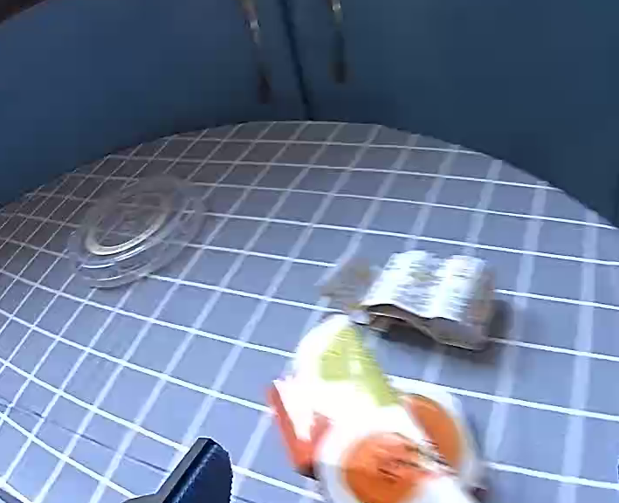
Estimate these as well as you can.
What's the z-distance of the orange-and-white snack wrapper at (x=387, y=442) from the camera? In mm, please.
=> 131 millimeters.
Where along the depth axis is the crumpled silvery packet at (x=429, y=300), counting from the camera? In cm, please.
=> Approximately 19 centimeters.
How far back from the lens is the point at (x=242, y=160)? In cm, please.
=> The depth is 35 centimeters.
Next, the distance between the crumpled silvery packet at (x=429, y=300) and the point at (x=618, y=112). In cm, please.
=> 50 centimeters or so.
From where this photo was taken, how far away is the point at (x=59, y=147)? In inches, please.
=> The camera is 16 inches from the point at (x=59, y=147).
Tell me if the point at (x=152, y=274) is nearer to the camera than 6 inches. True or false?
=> False.
